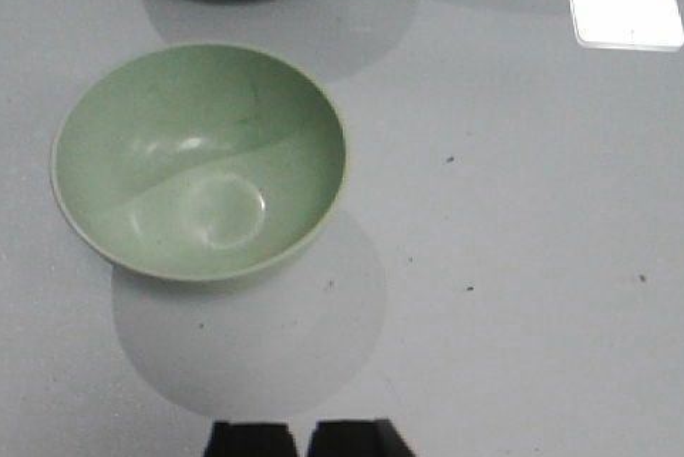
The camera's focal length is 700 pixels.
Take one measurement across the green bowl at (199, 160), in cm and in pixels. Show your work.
Real size ≈ 13.4 cm
Edge pixels: (51, 163), (344, 163)
Apparent size = 344 − 51 = 293 px
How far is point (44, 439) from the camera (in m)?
0.314
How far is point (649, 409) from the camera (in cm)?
32.6
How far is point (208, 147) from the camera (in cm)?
39.1
